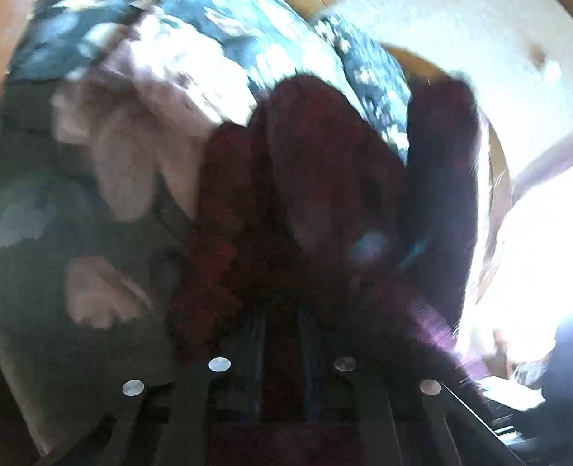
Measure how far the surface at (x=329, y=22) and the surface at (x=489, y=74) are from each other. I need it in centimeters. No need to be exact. 123 centimetres
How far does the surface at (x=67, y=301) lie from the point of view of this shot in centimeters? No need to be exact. 10 centimetres
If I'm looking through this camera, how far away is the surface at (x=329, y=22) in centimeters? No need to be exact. 109 centimetres
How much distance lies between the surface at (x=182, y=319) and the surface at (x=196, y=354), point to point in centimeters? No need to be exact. 2 centimetres
